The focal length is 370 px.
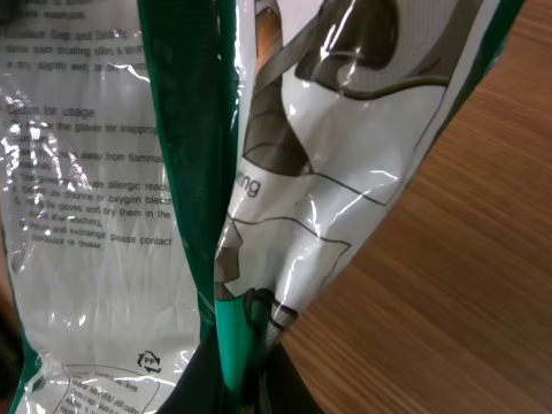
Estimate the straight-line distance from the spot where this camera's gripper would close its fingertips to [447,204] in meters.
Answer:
0.203

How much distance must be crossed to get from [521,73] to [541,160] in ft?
0.186

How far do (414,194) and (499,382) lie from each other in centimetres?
12.4

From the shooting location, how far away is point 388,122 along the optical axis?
0.072 meters

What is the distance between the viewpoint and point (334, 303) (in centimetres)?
27.2

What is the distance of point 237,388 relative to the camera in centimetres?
7.0

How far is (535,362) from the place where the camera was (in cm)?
23.2

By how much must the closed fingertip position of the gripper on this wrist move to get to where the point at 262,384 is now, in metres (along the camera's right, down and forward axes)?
(0.006, -0.001, -0.025)

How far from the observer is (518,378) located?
0.234m

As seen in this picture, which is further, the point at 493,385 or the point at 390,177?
the point at 493,385

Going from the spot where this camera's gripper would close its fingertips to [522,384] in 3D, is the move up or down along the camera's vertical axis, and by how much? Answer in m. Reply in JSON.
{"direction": "down", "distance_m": 0.071}

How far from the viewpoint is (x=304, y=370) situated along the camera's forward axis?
276 millimetres

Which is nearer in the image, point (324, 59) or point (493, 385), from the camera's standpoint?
point (324, 59)

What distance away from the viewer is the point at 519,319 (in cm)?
23.6

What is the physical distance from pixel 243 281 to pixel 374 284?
0.208 metres

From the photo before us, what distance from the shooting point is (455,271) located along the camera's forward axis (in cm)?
24.9

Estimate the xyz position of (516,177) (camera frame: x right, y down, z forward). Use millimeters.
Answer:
(148, -18, 243)

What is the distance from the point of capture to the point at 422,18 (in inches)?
2.61

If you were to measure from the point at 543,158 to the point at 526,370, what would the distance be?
5.02 inches

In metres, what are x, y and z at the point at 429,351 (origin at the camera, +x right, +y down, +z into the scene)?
(0.099, 0.094, 0.250)

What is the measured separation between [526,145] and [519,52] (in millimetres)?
60

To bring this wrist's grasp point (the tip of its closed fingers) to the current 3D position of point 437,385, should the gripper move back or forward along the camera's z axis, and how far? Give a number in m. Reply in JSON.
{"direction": "forward", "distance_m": 0.153}

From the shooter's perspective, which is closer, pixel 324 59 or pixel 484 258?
pixel 324 59

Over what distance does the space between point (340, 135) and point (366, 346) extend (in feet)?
0.740

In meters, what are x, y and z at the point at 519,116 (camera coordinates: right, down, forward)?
(0.151, -0.056, 0.245)
